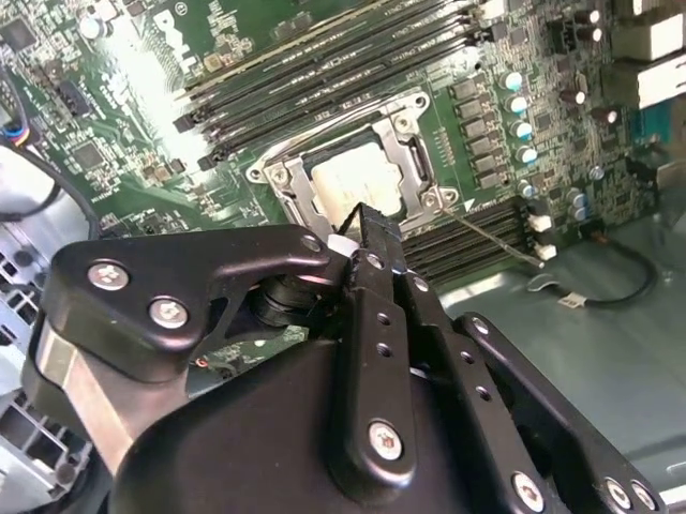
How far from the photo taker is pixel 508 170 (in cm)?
23.8

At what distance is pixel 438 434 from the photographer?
0.080 m

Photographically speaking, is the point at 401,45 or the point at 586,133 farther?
the point at 586,133

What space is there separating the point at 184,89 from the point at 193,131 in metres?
0.020

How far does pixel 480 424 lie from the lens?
76 mm

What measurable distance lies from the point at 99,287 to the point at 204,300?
0.057ft

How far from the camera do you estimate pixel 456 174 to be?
23.7 cm

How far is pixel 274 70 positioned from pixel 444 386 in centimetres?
17.2

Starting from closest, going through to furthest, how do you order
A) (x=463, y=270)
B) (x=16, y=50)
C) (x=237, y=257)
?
1. (x=237, y=257)
2. (x=16, y=50)
3. (x=463, y=270)

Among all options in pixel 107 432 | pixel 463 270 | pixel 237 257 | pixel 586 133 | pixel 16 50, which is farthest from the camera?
pixel 463 270

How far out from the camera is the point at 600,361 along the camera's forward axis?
0.196 meters

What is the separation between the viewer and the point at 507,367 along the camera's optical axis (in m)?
0.109

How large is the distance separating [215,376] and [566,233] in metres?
0.250

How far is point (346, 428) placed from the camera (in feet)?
0.207

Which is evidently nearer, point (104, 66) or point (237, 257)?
point (237, 257)

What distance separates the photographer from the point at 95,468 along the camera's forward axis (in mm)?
263

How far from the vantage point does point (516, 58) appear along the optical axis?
0.210 m

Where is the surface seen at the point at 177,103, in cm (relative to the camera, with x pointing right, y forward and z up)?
(-8.2, 21.1, 7.5)

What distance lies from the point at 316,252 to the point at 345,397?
53 mm

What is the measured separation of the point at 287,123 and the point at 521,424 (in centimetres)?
17.2

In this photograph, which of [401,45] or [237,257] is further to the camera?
[401,45]

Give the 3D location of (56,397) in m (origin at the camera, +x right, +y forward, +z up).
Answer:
(-0.053, 0.078, -0.027)

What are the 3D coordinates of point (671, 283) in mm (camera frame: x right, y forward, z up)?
(167, 212, -15)
